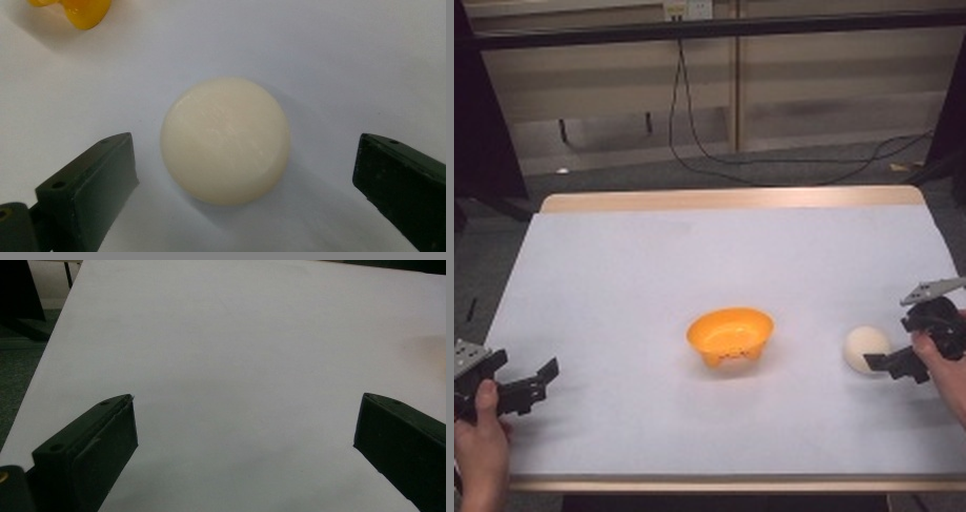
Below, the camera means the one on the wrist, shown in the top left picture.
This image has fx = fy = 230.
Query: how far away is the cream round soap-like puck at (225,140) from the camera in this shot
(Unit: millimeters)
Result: about 108 millimeters
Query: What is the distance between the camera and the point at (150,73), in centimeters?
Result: about 17 centimeters
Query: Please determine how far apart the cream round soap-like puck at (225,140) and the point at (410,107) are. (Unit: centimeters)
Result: about 12 centimeters
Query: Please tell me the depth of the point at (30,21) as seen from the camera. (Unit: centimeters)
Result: about 21 centimeters
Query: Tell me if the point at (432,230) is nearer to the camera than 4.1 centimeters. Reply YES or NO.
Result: NO
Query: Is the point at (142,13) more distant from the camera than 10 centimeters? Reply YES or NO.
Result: YES
